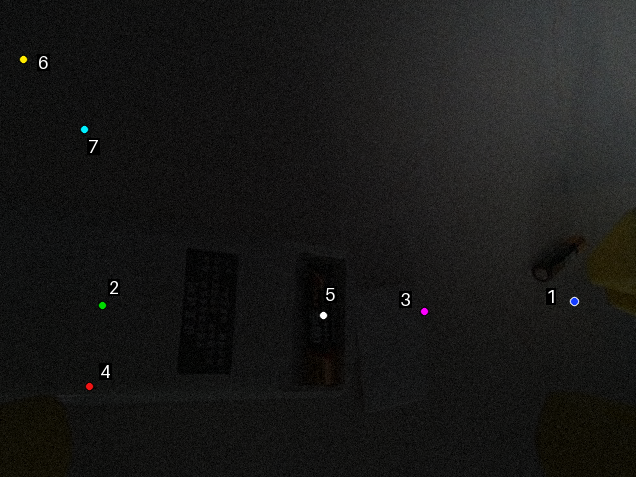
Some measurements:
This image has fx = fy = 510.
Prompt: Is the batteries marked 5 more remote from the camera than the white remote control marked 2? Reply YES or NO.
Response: YES

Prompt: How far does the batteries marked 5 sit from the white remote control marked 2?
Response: 0.076 m

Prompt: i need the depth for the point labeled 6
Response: 0.150 m

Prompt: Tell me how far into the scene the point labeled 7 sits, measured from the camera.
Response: 0.157 m

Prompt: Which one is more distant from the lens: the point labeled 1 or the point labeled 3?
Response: the point labeled 1

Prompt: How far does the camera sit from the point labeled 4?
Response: 0.132 m

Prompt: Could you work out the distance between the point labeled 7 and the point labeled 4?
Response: 0.080 m

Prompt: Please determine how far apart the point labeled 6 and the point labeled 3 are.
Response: 0.181 m

